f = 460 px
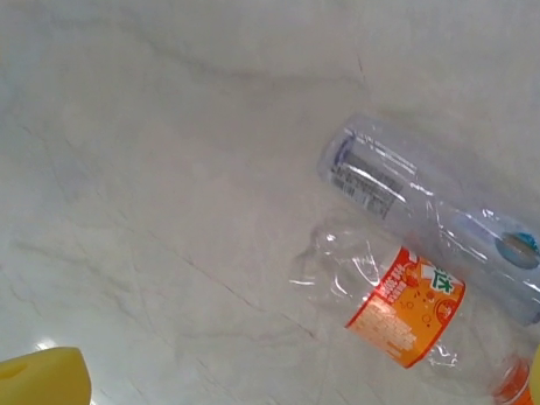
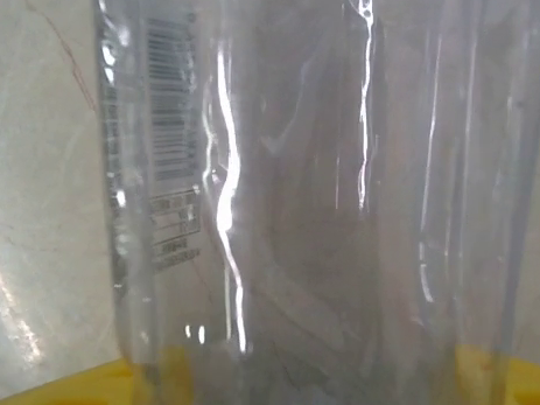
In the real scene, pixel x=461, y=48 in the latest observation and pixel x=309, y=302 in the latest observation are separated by 2 inches, point to point.
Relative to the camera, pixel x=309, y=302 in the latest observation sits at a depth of 4 inches.
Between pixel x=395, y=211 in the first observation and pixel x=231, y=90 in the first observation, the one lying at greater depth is pixel x=231, y=90 in the first observation.
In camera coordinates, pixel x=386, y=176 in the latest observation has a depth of 4 inches.
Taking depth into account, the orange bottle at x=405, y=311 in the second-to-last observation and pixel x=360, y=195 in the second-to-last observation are 3 inches apart.
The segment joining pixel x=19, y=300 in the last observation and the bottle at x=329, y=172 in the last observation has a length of 3 inches.
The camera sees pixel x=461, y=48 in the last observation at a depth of 3 inches.
